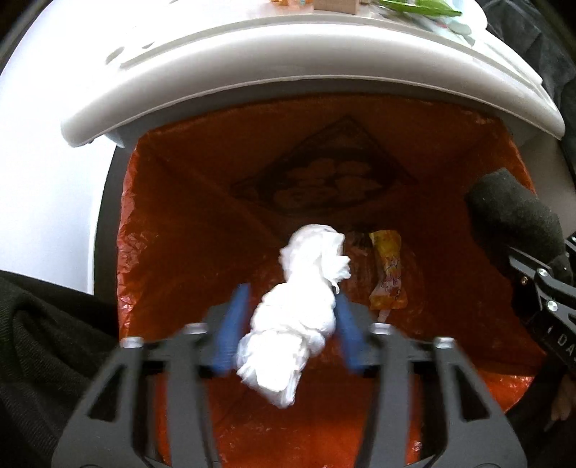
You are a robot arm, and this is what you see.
Input: Depth to the surface at [446, 170], please. Measure in centimetres. Use a full sentence.
Output: Along the camera's viewing axis, the surface at [446, 170] is 22.0 cm out.
Input: Depth estimate for the surface at [398, 97], please. Measure in centimetres. Use a full sentence.
Output: The photo places the surface at [398, 97] at a depth of 12.7 cm.
Input: Which is closest to the camera between the surface at [436, 223] and the orange bag located at [180, 216]? Use a full sentence.
Output: Looking at the surface at [436, 223] and the orange bag located at [180, 216], what sits nearer the lens is the orange bag located at [180, 216].
Input: Which is nearer to the camera, would you say: the surface at [418, 68] or the surface at [397, 195]? Use a full sentence.
Output: Weighing the surface at [418, 68] against the surface at [397, 195] for camera distance, the nearer is the surface at [418, 68].
Input: Next, the distance between the orange bag located at [180, 216] and the surface at [418, 68]. Measure in centimetres. Use a full sentence.
Output: The straight-line distance between the orange bag located at [180, 216] and the surface at [418, 68] is 21.6 cm.
Input: Tell me the distance between the surface at [446, 170] and the surface at [436, 223]. Measure in centimetres. Use a full sentence.
Output: The actual distance between the surface at [446, 170] and the surface at [436, 223] is close to 9.1 cm.
Input: From where this photo was taken, how far away is the surface at [433, 192]? Measure in centimetres. Tell me briefly.
Output: The surface at [433, 192] is at a depth of 26.2 cm.
